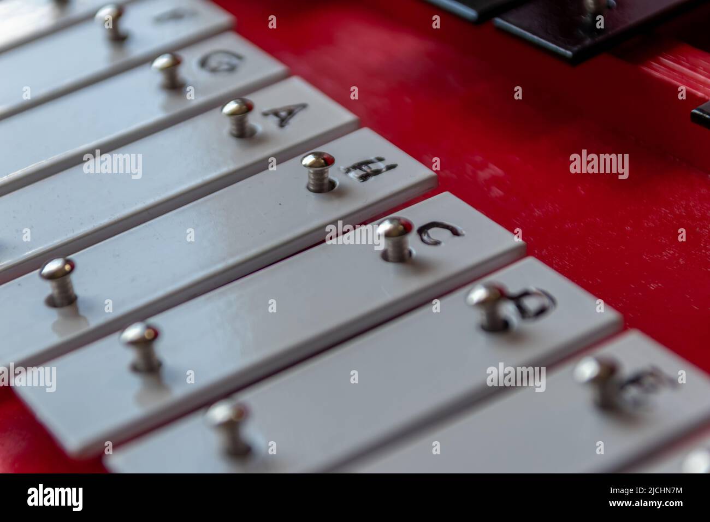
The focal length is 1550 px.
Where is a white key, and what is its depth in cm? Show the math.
Location: (387, 381)
Edge pixels: (127, 471), (608, 309)
Size in pixels = √((608 - 127)² + (471 - 309)²) = 508 px
Physical size ≈ 8.9 cm
Distance = focal length · physical size / size in pixels = 1550 · 8.9 / 508 = 27.2 cm
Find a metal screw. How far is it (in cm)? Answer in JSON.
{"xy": [229, 426], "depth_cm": 25.2}
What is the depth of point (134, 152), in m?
0.345
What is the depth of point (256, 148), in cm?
34.1
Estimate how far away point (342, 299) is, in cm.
28.9
